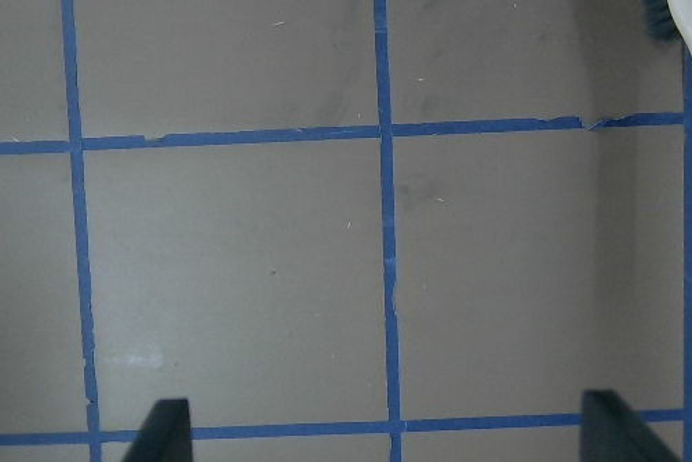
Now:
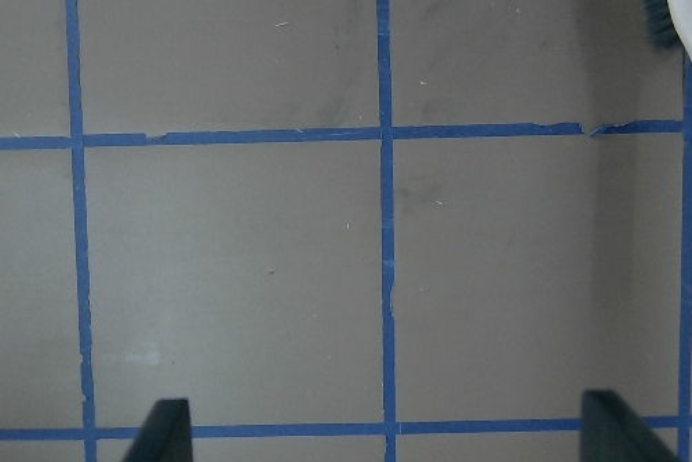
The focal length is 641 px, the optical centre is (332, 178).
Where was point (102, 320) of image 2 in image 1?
[104, 323]
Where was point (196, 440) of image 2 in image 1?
[197, 441]
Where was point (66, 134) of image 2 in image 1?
[65, 138]
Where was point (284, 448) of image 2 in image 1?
[289, 449]
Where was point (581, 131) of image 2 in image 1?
[580, 125]
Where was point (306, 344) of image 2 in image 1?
[309, 343]
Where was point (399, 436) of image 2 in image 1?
[404, 434]
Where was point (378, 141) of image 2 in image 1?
[377, 139]
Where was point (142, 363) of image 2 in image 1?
[145, 365]
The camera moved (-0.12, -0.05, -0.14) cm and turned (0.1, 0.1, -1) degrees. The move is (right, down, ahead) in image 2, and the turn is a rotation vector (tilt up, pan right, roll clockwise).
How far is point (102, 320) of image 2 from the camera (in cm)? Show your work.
Match in image 1: (104, 323)
Lens distortion: small
Corrected for the turn = (104, 323) rotated by (-0.1, -0.1, 1) degrees = (100, 320)
Disparity in x = 100 - 102 = -2 px, too small to triangulate
Depth by eye ≈ 51.5 cm
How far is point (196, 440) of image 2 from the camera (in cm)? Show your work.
Match in image 1: (197, 441)
Lens distortion: small
Corrected for the turn = (197, 441) rotated by (-0.1, -0.1, 1) degrees = (191, 440)
Disparity in x = 191 - 196 = -5 px, too small to triangulate
Depth by eye ≈ 52.1 cm
